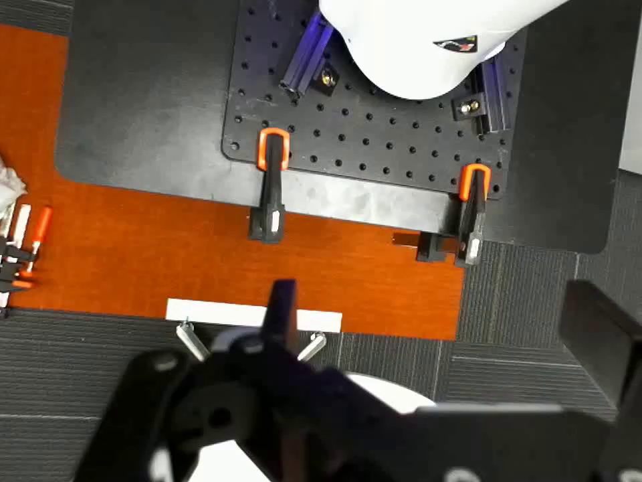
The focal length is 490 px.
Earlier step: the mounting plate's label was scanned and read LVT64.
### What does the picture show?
A top-down view of a dark table with a perforated plate held by two orange-and-black clamps, a white machine part on top, and an orange-brown surface and grey carpet below.

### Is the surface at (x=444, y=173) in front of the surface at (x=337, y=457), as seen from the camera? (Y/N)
N.

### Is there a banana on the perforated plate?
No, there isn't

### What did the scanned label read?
The scanned label read LVT64.

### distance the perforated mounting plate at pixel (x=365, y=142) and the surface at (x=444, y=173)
0.087 m.

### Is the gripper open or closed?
It looks open

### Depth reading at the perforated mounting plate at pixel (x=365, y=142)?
0.475 m.

